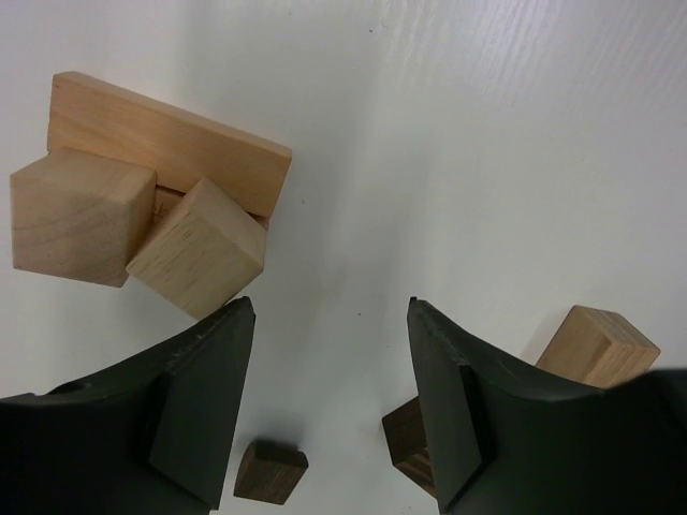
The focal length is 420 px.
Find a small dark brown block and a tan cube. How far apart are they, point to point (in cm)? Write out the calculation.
Small dark brown block: pixel (273, 467), depth ~ 21.6 cm
Tan cube: pixel (204, 252), depth ~ 12.3 cm
Gap in the image plane ~ 11.0 cm
Depth gap = 21.6 - 12.3 = 9.3 cm
Distance = sqrt(gap in the image plane**2 + depth gap**2) = sqrt(11.0**2 + 9.3**2) = 14.4 cm
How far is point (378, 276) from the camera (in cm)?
18.8
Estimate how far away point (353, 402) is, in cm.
22.4
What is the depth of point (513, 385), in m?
0.072
